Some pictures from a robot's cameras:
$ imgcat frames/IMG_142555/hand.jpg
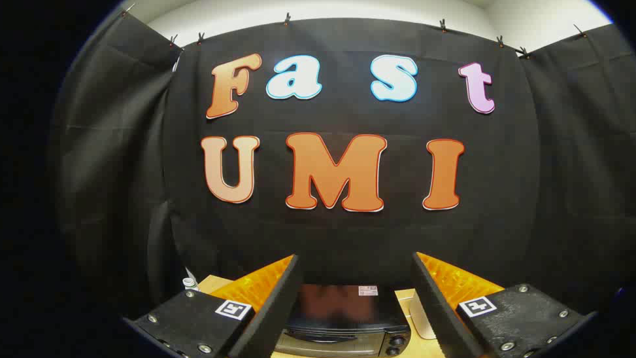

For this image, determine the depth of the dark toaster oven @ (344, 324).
32.6 centimeters.

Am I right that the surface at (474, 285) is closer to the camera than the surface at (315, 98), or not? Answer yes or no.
Yes.

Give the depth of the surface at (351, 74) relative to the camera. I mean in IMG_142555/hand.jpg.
73.0 centimeters.

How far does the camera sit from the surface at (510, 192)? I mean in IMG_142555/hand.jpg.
63.5 centimeters.

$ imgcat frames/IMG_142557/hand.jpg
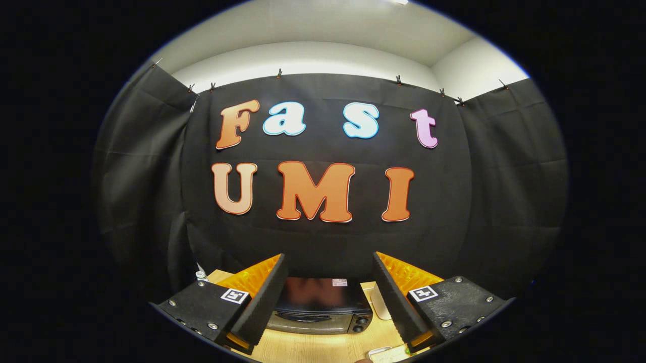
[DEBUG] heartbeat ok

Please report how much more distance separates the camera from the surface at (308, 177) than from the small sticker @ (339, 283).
29.4 centimeters.

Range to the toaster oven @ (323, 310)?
30.2 centimeters.

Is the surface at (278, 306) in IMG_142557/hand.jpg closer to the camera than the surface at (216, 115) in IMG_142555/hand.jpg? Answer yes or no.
Yes.

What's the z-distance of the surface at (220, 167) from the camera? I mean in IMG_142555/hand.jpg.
81.9 centimeters.

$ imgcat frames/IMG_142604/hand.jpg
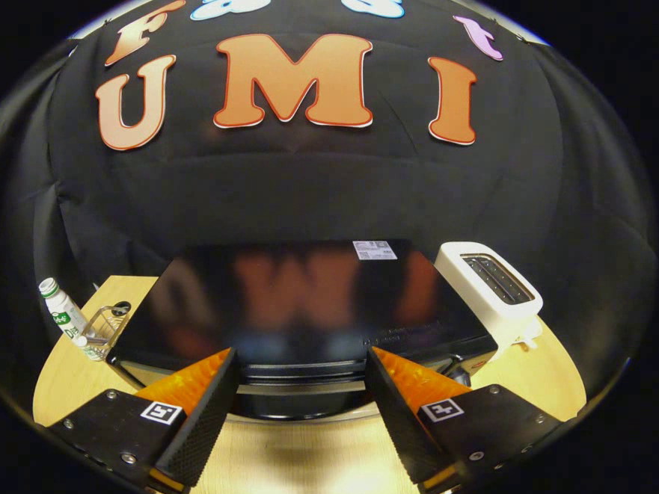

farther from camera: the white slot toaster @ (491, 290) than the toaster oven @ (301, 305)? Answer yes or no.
Yes.

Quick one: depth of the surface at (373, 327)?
17.4 centimeters.

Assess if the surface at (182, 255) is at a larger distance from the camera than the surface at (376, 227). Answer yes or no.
No.

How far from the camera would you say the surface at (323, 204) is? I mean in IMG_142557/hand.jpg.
73.6 centimeters.

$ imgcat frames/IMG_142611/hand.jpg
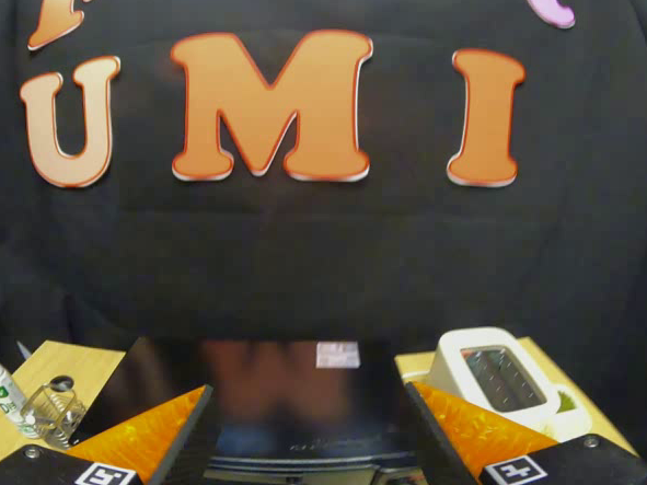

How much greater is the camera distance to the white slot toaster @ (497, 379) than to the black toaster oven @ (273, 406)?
7.3 centimeters.

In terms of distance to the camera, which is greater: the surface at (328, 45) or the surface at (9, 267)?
The surface at (9, 267).

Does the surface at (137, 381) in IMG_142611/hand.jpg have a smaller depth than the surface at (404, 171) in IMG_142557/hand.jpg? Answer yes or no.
Yes.

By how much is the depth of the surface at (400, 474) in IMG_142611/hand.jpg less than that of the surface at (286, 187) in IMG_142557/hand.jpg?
51.5 centimeters.

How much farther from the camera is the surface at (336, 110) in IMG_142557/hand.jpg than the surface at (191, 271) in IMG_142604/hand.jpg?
55.2 centimeters.

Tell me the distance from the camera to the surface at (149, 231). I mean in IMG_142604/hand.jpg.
55.6 centimeters.

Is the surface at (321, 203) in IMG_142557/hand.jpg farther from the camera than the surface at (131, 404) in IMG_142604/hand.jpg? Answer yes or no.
Yes.

